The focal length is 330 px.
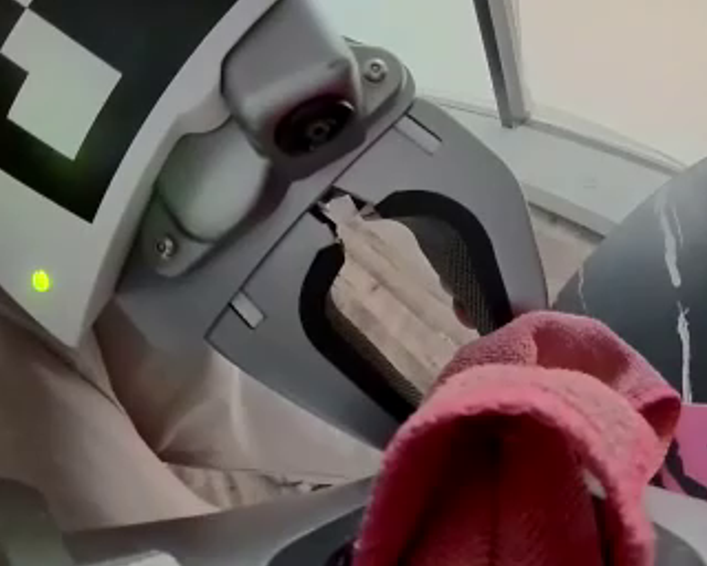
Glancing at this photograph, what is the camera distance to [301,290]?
0.351 ft

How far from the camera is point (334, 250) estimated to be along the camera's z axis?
10.8cm

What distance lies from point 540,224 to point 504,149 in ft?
1.424

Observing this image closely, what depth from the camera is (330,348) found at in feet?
0.373

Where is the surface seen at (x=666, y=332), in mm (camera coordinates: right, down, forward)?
(143, 23, 109)

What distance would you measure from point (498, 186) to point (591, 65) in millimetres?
1341

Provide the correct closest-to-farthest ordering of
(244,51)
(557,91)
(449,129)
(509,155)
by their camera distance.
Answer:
(244,51), (449,129), (557,91), (509,155)

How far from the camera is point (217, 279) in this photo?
10.4 centimetres

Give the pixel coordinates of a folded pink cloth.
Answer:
[511,496]

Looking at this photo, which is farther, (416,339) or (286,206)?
(416,339)

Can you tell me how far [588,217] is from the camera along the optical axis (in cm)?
101.4

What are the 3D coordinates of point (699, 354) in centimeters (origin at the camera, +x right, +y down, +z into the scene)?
(15.1, 3.2, 9.4)

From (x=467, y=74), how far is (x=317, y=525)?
1940mm

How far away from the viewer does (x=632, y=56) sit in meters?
0.717

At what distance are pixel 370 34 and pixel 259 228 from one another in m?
2.545

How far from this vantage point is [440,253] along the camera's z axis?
5.14 inches

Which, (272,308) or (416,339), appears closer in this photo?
(272,308)

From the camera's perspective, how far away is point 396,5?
62.22 inches
